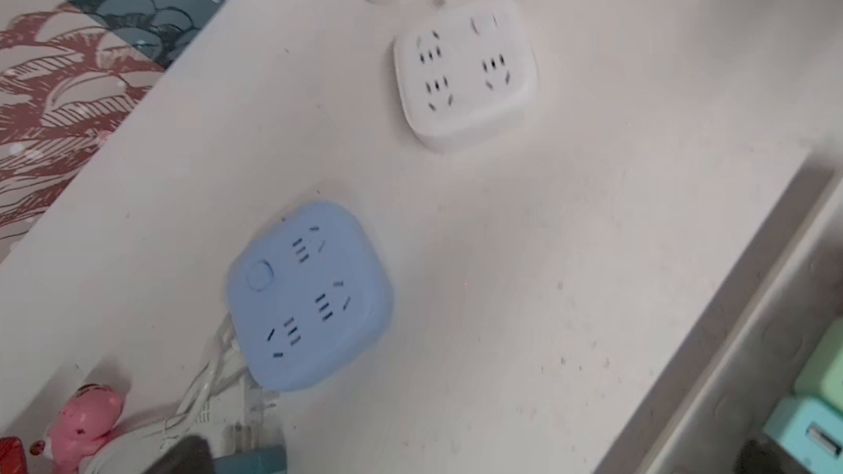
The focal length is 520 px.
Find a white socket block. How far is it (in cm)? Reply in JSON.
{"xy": [467, 63], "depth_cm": 36.7}
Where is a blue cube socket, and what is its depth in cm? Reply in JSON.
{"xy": [306, 280], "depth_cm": 34.3}
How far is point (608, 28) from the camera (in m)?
0.381
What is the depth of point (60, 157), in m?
0.492
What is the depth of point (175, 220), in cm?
43.2
